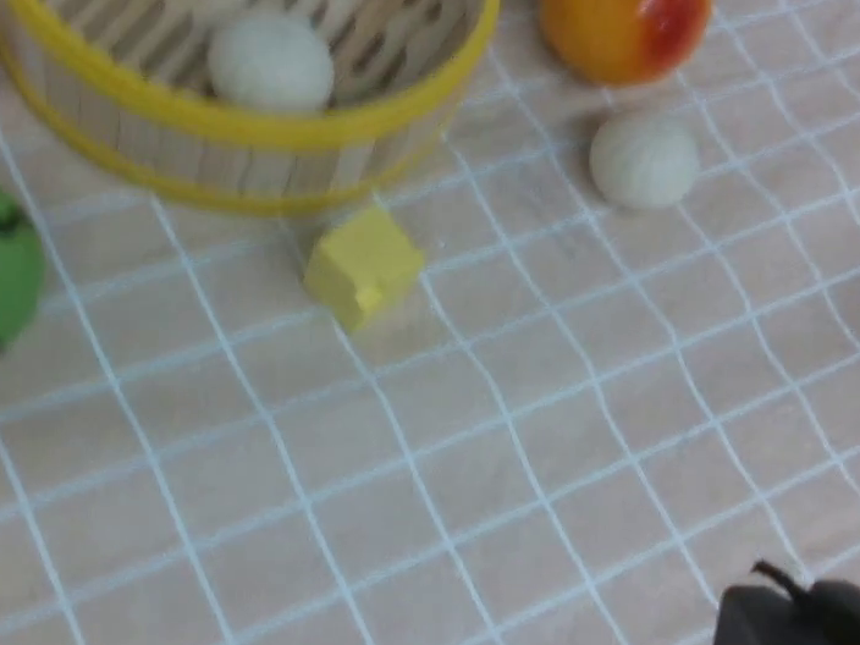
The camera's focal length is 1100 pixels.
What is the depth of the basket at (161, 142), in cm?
44.8
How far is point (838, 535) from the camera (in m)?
0.501
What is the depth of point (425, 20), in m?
0.488
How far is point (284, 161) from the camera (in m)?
0.438
